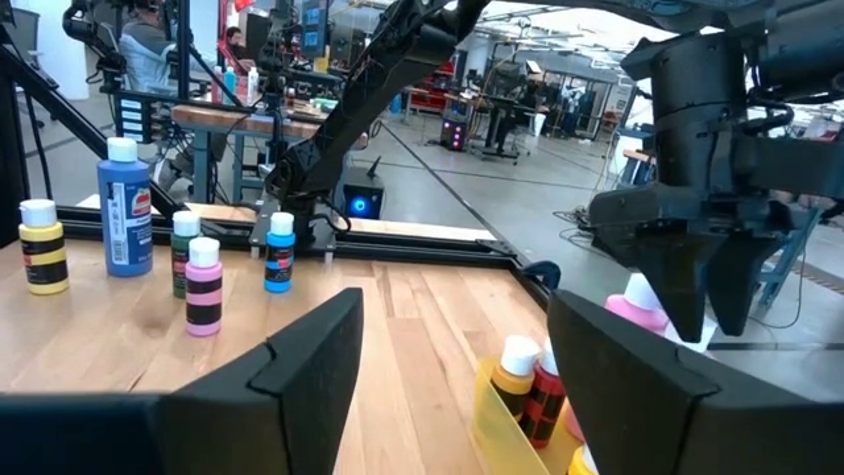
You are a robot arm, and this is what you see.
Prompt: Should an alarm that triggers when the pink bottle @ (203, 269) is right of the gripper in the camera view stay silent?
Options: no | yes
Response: yes

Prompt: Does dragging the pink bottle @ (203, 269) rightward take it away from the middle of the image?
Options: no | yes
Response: no

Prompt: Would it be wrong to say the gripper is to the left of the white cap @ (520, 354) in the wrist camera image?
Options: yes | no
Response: no

